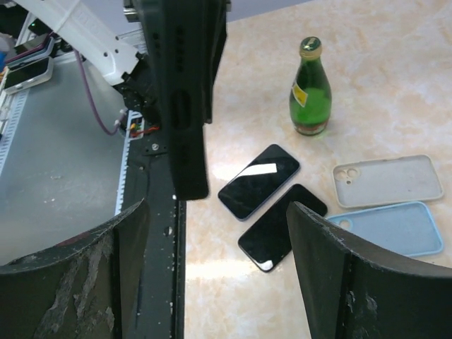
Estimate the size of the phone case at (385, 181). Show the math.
Physical size ≈ 15.2 cm
Opposite edges: (335, 187), (437, 176)
Size in pixels = √((437 - 335)² + (187 - 176)²) = 103 px
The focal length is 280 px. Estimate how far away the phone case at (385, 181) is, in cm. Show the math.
Distance from the camera = focal length · physical size / size in pixels = 280 · 15.2 / 103 = 41.3 cm
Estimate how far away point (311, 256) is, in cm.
10.6
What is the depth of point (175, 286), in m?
0.460
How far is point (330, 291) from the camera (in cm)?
8.8
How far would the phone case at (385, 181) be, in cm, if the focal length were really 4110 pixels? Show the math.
Distance from the camera = focal length · physical size / size in pixels = 4110 · 15.2 / 103 = 606.5 cm
